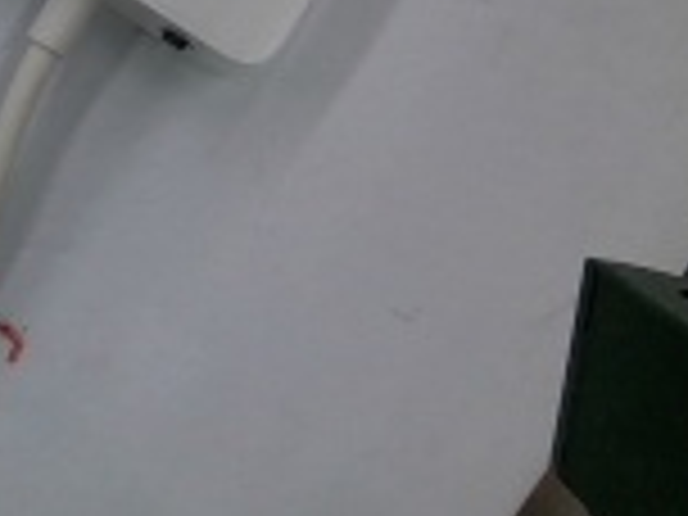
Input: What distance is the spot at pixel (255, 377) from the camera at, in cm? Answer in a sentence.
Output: The estimated depth of the spot at pixel (255, 377) from the camera is 25.5 centimetres.
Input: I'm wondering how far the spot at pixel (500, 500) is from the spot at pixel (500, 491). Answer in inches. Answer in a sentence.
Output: The 3D distance between the spot at pixel (500, 491) and the spot at pixel (500, 500) comes to 0.1 inches.
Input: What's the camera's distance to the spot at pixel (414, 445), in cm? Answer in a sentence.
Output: The estimated depth of the spot at pixel (414, 445) from the camera is 27.2 centimetres.
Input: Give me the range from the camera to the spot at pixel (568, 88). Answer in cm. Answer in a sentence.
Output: The camera sees the spot at pixel (568, 88) at a depth of 27.1 centimetres.
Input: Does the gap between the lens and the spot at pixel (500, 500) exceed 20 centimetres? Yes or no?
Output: yes
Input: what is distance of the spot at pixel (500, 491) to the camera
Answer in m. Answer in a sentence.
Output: Looking through the camera, the spot at pixel (500, 491) is about 0.281 metres away.
